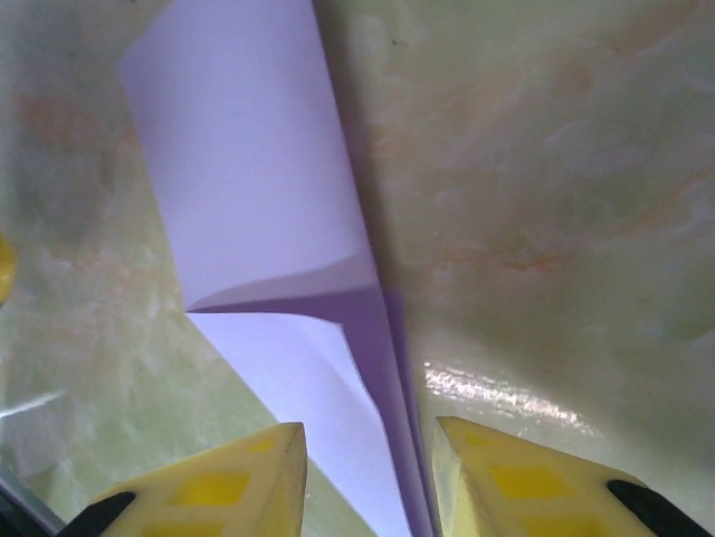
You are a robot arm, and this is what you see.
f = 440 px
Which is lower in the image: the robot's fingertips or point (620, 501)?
point (620, 501)
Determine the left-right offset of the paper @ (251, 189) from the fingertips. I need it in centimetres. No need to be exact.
4 centimetres left
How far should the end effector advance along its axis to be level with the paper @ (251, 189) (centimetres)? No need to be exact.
~8 centimetres
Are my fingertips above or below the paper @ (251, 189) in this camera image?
below
